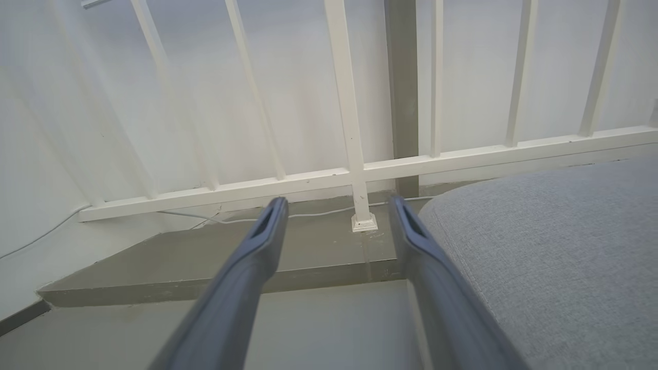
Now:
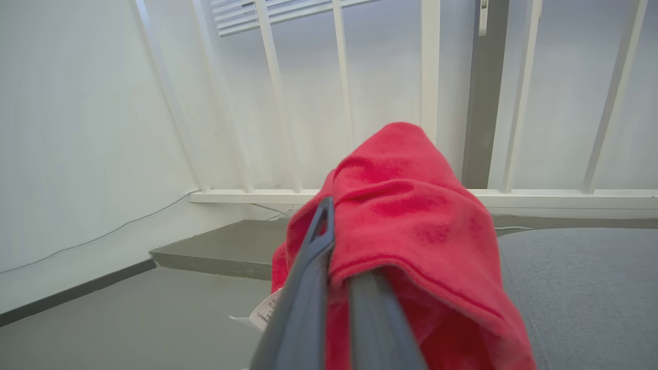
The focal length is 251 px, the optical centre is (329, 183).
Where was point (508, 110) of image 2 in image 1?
[427, 73]
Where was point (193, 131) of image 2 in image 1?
[68, 132]
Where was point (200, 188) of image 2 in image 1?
[91, 203]
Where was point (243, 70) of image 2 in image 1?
[128, 50]
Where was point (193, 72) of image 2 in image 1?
[57, 56]
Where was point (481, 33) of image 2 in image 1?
out of view
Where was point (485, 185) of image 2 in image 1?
[416, 153]
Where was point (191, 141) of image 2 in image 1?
[67, 143]
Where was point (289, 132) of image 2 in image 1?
[188, 116]
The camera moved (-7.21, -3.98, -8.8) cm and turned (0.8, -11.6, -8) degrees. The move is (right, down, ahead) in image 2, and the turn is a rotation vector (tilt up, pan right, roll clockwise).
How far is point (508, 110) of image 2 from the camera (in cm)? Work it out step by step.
Same point in image 1: (427, 73)
Lens distortion: small
Without the rotation = (427, 73) rotated by (-0.8, 11.6, 8) degrees = (507, 85)
Disparity in y = 85 - 110 = -25 px
Pixels from centre = 85 - 183 = -98 px
Depth = (focal length * move down - pixels from centre * move ahead) / disparity = (251 * (-3.98) - (-98) * (-8.8)) / (-25) = (-998.98 - 862.4) / (-25) = -1861.38 / (-25) = 74.5 cm
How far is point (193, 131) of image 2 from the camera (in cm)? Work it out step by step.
Same point in image 1: (68, 132)
Lens distortion: too large to triangulate
Estimated depth ~ 89.8 cm
